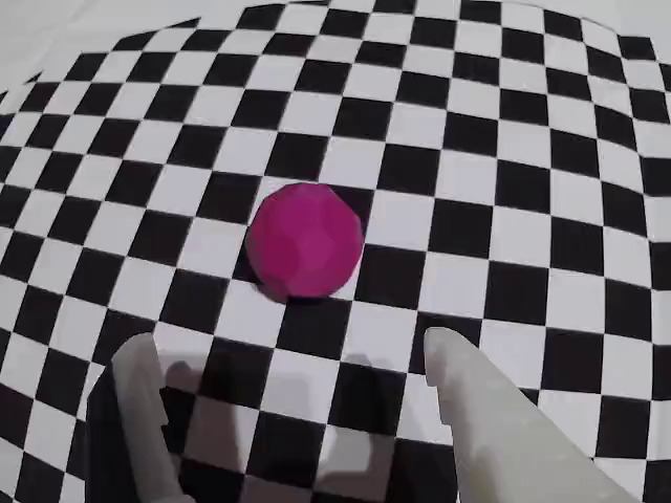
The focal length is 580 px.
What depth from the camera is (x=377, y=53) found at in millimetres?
228

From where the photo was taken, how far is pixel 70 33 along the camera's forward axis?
0.810ft

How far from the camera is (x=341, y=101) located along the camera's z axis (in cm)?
21.4

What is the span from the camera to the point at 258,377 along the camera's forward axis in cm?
16.4

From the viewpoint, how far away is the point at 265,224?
0.157 m

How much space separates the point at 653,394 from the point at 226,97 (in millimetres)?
192

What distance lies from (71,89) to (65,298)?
0.110 meters

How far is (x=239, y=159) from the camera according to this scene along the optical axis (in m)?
0.202

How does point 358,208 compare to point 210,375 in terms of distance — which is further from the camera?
point 358,208

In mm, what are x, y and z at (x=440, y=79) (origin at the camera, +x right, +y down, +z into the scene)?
(26, -67, 220)

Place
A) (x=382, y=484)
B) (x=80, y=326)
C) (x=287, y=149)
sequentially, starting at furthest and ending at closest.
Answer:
(x=287, y=149), (x=80, y=326), (x=382, y=484)

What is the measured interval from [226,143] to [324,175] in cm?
4.1

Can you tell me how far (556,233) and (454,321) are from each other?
0.047m

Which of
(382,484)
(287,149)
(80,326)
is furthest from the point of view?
(287,149)

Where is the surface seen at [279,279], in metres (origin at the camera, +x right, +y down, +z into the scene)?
(-0.027, 0.009, 0.156)

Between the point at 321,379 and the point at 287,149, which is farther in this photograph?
the point at 287,149

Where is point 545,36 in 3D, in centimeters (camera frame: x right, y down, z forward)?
(7.7, -9.6, 23.6)

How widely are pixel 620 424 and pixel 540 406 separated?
2.8cm

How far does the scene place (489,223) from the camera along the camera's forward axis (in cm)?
18.7

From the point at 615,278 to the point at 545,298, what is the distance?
0.091 feet

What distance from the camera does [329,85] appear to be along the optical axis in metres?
0.218

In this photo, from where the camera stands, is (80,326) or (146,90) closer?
(80,326)

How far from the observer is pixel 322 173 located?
0.198 metres
